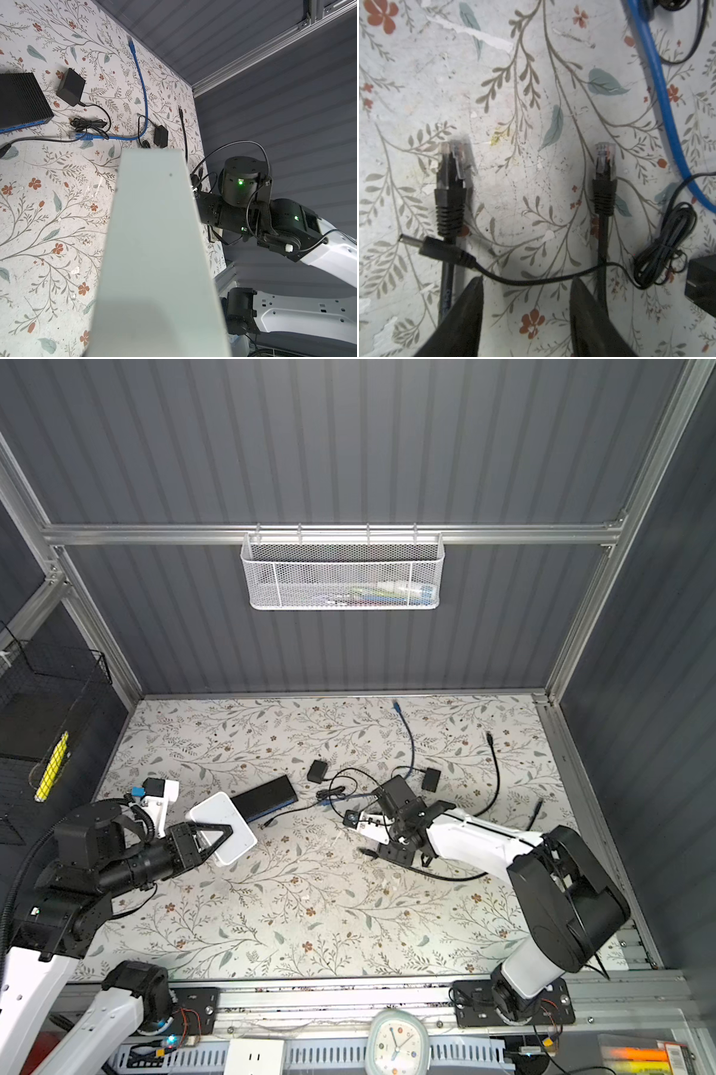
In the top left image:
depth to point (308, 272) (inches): 28.7
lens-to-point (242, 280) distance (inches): 32.6
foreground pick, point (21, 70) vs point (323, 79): point (21, 70)
